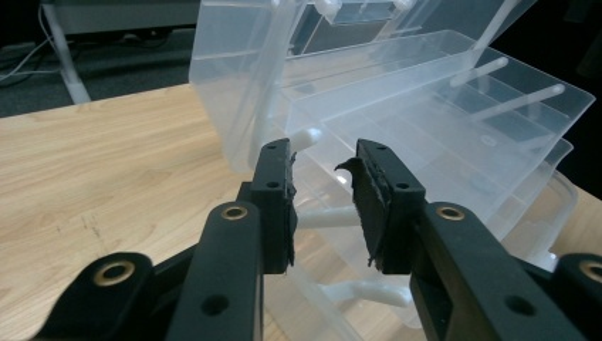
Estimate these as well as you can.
whats closer to the camera the surface at 75,34 or the surface at 44,291
1. the surface at 75,34
2. the surface at 44,291
2
What is the true 3D distance from the surface at 75,208 to the surface at 229,215?
1. 316 millimetres
2. 148 millimetres
1
Which is the far one, the surface at 229,215 or the surface at 100,98?
1. the surface at 229,215
2. the surface at 100,98
2
Kindly provide the distance between the surface at 100,98 and the surface at 237,307.
1. 1728 millimetres
2. 5931 millimetres
3. 3201 millimetres
4. 10989 millimetres
1
Distance from camera to the surface at 75,208: does it exceed 100 millimetres?
1. Yes
2. No
1
